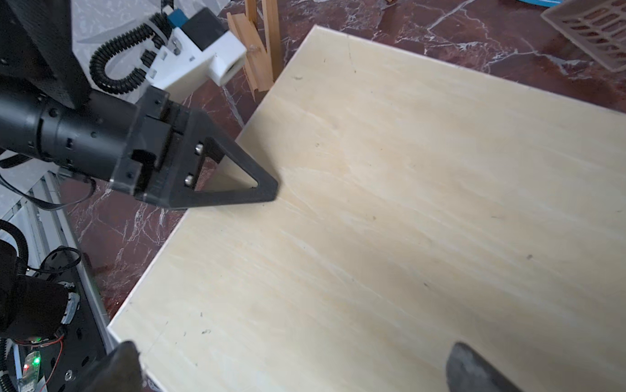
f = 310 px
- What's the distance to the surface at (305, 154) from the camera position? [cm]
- approx. 23.9 centimetres
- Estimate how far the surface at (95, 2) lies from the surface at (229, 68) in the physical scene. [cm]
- approx. 45.6 centimetres
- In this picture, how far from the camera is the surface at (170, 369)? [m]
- approx. 0.204 metres
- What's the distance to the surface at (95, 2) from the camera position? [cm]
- approx. 49.2 centimetres
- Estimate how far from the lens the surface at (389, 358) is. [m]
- approx. 0.193 metres
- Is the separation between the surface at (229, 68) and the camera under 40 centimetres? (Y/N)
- Y
